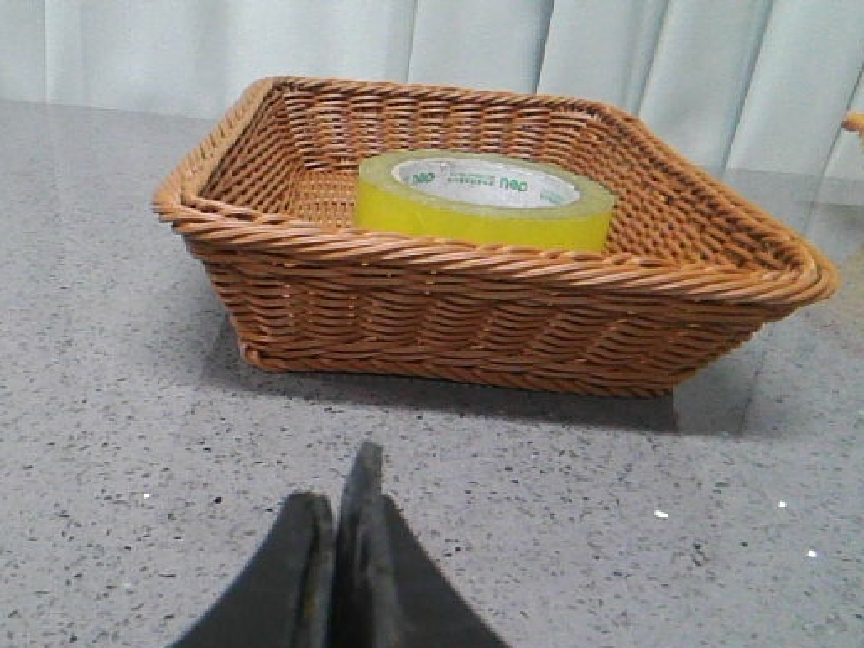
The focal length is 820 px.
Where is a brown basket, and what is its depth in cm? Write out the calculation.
Position in the image: (480, 311)
Endpoints: (157, 214), (830, 262)
Span in the image = √((830 - 157)² + (262 - 214)²) = 675 px
Physical span ≈ 23.2 cm
Depth = focal length × physical span / span in the image = 820 × 23.2 / 675 = 28.2 cm
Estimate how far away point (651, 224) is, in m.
0.411
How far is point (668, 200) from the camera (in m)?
0.416
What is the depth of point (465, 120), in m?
0.562
